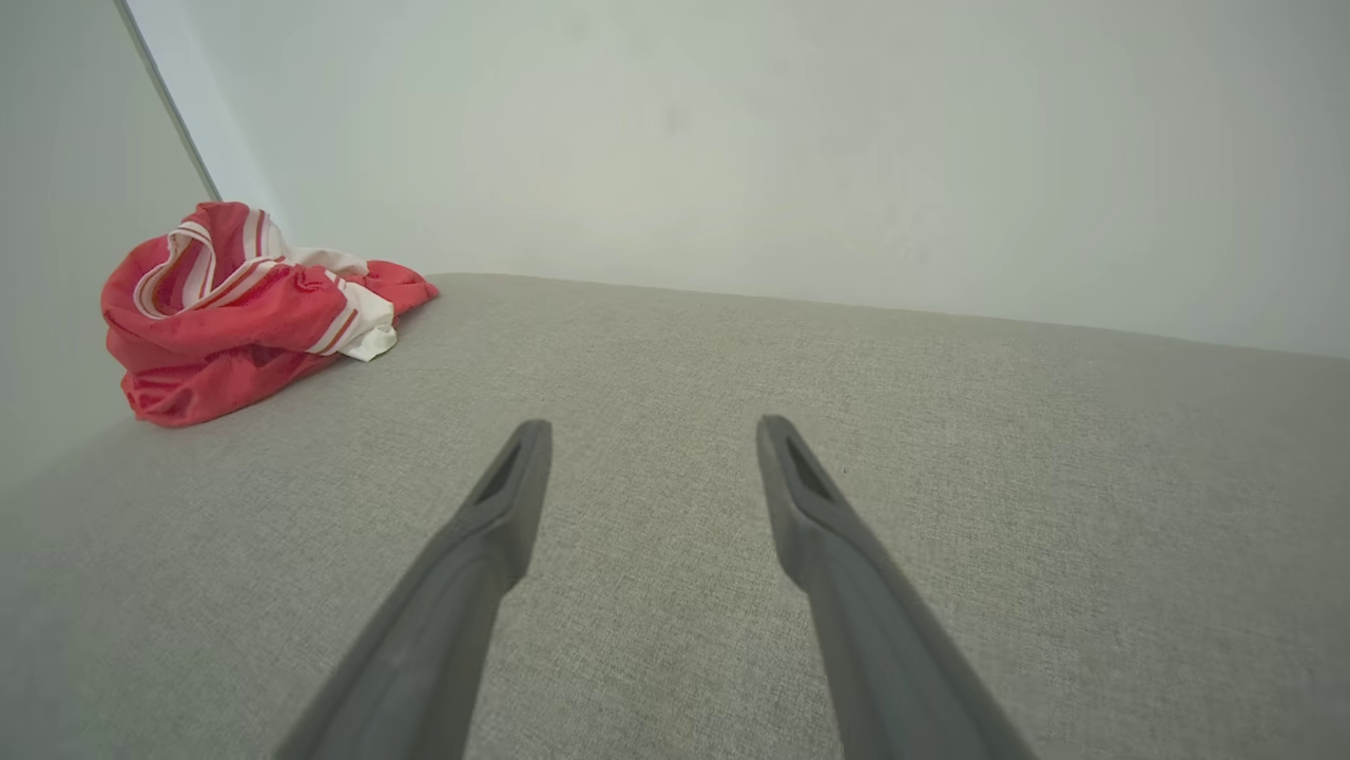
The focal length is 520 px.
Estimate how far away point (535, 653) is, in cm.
19.0
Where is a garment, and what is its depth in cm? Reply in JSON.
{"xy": [222, 328], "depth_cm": 33.6}
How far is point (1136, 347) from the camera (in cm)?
31.1
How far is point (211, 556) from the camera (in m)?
0.257
